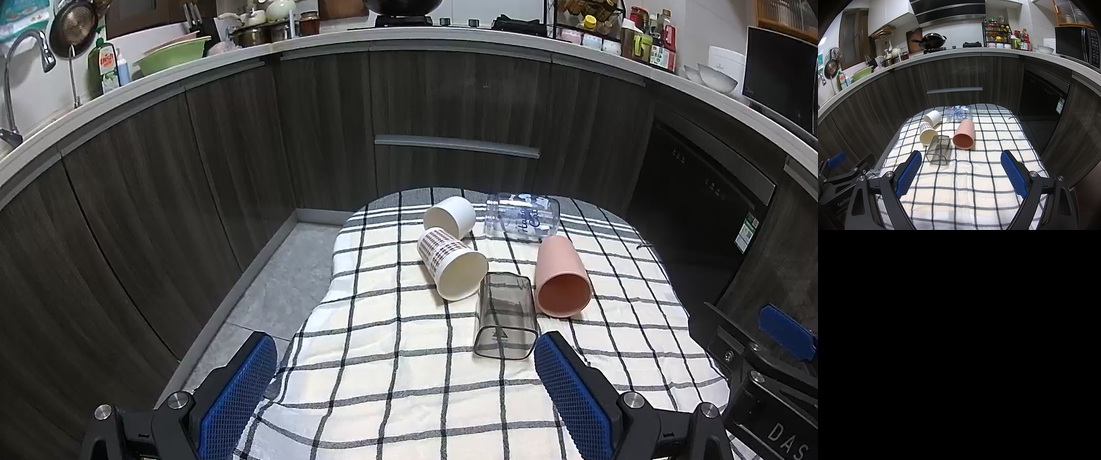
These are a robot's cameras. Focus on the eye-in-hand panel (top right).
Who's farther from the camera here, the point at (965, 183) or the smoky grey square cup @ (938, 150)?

In terms of distance to the camera, between the point at (965, 183) and the smoky grey square cup @ (938, 150) the larger belongs to the smoky grey square cup @ (938, 150).

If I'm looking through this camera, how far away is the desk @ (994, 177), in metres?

Looking through the camera, the desk @ (994, 177) is about 0.288 metres away.

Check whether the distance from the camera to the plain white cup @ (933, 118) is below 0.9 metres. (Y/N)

Y

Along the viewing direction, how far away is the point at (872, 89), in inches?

From where the picture was taken, the point at (872, 89) is about 29.2 inches away.

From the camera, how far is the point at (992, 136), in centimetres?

From the lens, the point at (992, 136) is about 42.7 centimetres away.

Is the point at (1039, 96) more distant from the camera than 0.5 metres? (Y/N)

Y

